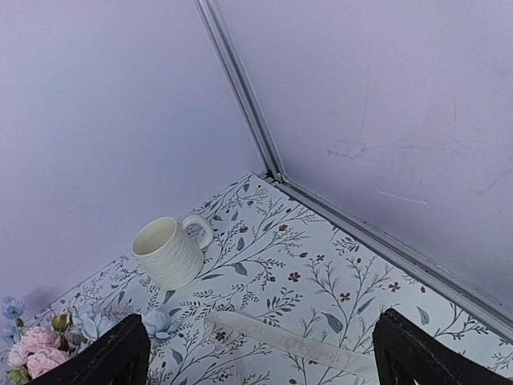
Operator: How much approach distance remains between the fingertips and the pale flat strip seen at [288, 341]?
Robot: 4.7 inches.
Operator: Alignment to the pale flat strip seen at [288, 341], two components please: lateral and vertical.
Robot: Right 1.4 inches, down 7.5 inches.
